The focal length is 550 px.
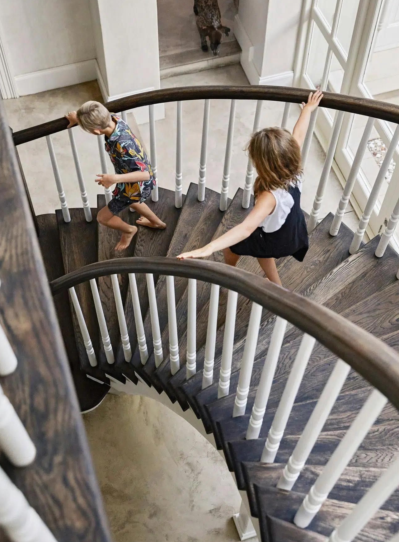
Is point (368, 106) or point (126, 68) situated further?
point (126, 68)

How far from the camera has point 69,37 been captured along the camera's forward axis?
4786 millimetres

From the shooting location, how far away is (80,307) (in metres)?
2.74

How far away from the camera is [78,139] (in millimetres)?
4747

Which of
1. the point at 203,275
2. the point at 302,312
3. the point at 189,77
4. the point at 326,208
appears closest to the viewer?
the point at 302,312

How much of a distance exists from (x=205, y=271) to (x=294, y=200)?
0.93 meters

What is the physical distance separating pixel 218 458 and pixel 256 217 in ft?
6.88

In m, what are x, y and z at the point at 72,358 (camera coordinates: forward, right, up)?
(3.09, -0.72, -0.49)

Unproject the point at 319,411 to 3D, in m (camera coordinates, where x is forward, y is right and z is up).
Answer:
(1.22, 0.27, -0.31)

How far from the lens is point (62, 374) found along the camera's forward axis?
66cm

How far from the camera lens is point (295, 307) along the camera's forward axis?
122 centimetres

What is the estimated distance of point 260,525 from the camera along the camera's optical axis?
160cm

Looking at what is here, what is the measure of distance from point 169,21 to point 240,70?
0.89 meters

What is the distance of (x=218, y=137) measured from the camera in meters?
4.80

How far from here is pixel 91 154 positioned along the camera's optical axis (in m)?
4.68

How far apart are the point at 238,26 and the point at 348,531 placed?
193 inches

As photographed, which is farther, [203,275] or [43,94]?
[43,94]

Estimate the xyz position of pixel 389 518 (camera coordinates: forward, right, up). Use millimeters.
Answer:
(1395, 485, -630)

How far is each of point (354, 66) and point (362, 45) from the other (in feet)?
0.58

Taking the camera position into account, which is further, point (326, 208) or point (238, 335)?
point (326, 208)

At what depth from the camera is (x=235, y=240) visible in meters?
2.11

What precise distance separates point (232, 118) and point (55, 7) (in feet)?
8.68

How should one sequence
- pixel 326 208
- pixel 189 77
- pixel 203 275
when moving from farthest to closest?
1. pixel 189 77
2. pixel 326 208
3. pixel 203 275
